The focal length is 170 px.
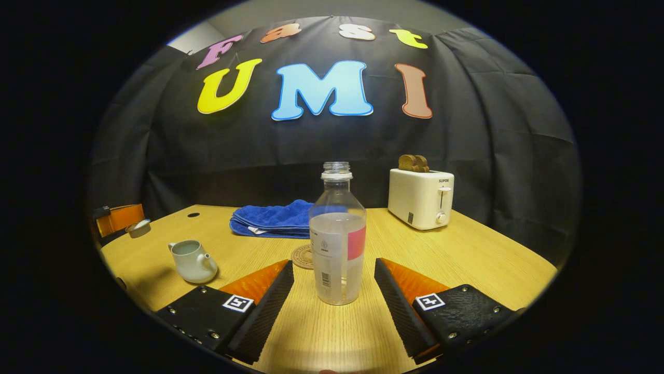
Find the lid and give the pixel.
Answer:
[139, 227]

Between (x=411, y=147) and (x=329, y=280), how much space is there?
0.555 metres

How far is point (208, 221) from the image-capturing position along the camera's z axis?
0.462 m

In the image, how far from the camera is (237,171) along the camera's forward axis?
1.845 feet

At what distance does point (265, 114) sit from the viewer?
51.0 cm

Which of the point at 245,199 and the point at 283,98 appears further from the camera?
the point at 245,199

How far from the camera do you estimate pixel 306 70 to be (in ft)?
1.552

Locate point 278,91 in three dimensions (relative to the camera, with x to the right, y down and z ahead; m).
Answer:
(-0.201, -0.428, 0.491)

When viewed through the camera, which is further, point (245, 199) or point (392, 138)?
point (245, 199)

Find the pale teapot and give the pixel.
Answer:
(192, 261)

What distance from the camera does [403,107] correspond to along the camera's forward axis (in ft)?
1.621

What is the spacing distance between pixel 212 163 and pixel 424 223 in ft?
2.564

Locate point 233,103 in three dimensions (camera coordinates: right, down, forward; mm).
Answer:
(-397, -403, 486)

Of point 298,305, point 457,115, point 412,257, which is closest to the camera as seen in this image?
point 298,305

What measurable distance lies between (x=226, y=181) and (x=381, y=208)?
0.620 m

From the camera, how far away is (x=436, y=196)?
0.335 metres

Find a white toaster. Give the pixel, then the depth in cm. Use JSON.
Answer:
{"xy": [420, 197], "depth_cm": 35.7}

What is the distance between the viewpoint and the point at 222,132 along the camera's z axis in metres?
0.523

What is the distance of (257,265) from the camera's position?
250 mm

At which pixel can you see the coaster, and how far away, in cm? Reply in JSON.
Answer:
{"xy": [303, 256], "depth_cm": 27.9}

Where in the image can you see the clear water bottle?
(337, 244)

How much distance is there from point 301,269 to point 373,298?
5.12 inches

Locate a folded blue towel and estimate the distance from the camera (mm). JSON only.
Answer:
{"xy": [270, 217], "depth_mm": 435}
